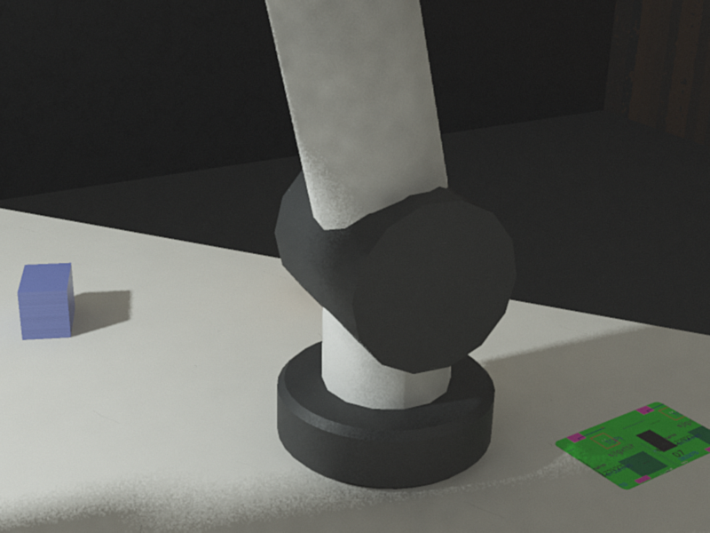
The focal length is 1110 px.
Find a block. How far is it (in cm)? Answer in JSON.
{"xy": [46, 301], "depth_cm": 70.7}
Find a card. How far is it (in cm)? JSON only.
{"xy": [639, 444], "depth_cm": 61.5}
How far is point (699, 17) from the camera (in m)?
3.777
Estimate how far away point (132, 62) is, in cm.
324.0
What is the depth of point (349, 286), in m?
0.524
